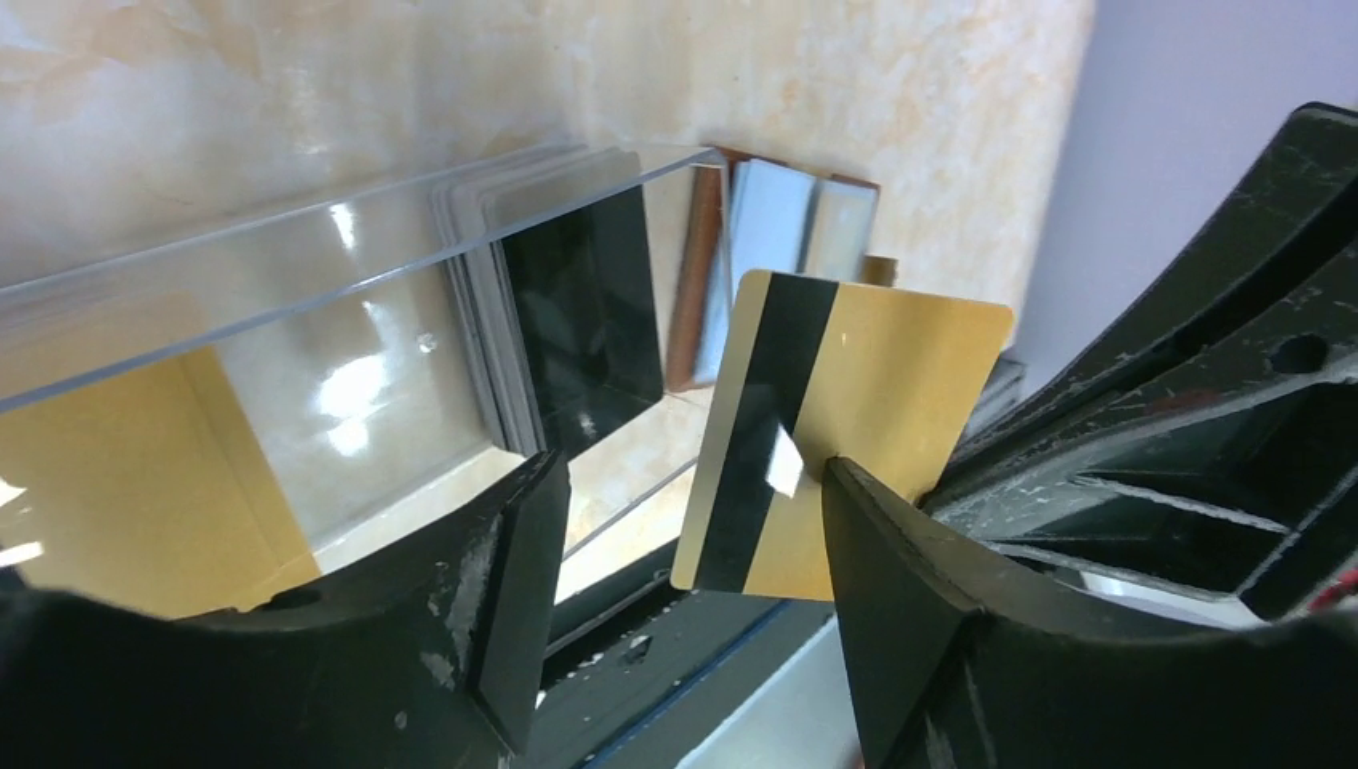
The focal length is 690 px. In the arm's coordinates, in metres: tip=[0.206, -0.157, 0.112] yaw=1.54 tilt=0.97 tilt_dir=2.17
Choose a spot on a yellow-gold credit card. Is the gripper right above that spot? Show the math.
Yellow-gold credit card: pixel (855, 361)
Spot straight below the gripper: (690, 474)
Offset right in the picture ≈ 0.018 m
Offset up in the picture ≈ 0.027 m
Picture right, in the arm's axes = (cos(yaw), sin(yaw)) = (cos(1.54), sin(1.54)) = (0.031, 1.000)
Picture up, in the arm's axes = (-sin(yaw), cos(yaw)) = (-1.000, 0.031)
Move = offset right × picture right + offset up × picture up = 0.018 × (0.031, 1.000) + 0.027 × (-1.000, 0.031) = (-0.026, 0.019) m
New position = tip + move = (0.206, -0.157) + (-0.026, 0.019) = (0.180, -0.138) m
Length of the move = √((-0.026)² + 0.019²) = 0.032 m
Lined up (within 0.02 m)? 0.032 ≥ 0.02, so no
